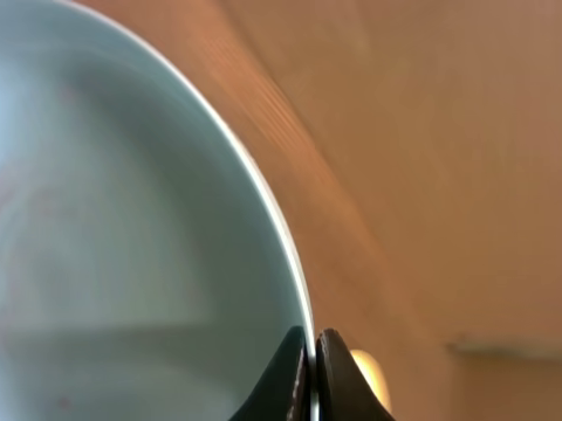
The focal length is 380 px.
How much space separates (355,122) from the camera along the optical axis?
1.554ft

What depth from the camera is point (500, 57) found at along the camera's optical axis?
0.35m

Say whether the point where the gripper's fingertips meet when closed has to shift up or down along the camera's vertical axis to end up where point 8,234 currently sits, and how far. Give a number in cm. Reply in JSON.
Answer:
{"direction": "up", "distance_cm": 2.7}

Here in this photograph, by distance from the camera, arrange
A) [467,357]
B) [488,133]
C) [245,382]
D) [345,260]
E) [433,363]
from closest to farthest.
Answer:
[245,382], [488,133], [345,260], [433,363], [467,357]

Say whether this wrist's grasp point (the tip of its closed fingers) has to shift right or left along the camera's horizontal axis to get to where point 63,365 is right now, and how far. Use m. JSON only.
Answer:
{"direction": "left", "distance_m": 0.078}

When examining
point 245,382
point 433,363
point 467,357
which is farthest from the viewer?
point 467,357

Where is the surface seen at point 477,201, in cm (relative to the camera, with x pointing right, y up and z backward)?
(26.6, 1.2, -49.4)

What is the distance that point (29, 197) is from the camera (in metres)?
0.12

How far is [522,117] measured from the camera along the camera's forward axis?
388 mm

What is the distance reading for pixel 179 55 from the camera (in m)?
0.36

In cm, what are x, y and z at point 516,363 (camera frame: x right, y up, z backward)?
(46.6, -30.2, -71.0)

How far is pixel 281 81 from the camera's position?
461mm

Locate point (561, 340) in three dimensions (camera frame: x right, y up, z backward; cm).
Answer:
(51.9, -24.2, -65.8)

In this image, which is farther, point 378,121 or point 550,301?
point 550,301

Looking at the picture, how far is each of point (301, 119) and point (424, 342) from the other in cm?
44.5

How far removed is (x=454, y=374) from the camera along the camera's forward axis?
0.73m

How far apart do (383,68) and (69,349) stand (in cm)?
38.9

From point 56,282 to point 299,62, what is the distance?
38.1cm

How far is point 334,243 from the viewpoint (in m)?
0.49

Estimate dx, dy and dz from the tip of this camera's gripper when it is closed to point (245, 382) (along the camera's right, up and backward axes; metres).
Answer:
(-0.017, -0.014, -0.014)

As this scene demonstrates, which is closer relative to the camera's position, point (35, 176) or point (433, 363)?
point (35, 176)

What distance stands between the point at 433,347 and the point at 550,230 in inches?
12.02

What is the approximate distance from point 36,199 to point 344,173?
0.45 meters

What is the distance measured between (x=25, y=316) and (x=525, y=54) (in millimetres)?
425

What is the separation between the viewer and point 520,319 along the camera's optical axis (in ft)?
2.15

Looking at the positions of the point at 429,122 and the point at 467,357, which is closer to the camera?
the point at 429,122

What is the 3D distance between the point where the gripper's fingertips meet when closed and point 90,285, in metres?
0.07
